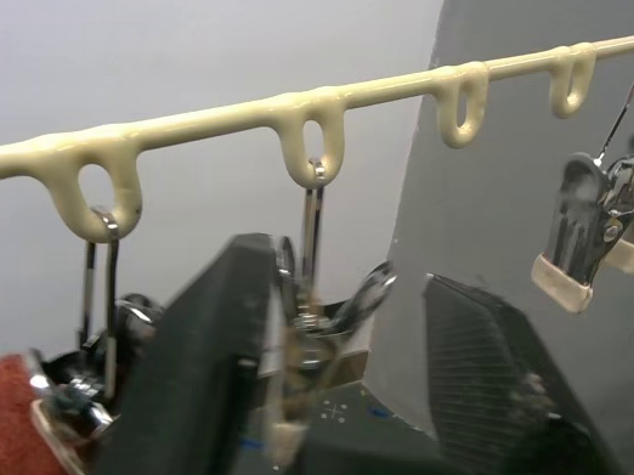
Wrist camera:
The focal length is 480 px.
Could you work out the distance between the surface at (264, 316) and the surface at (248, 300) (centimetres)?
0.4

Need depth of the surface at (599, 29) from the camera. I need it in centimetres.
69.4

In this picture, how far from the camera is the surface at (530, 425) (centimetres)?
6.6

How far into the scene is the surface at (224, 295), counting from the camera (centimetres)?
7.6

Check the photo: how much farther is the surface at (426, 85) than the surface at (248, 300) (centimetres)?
5.5

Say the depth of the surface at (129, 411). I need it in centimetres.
5.8

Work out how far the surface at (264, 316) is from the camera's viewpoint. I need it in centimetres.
7.6

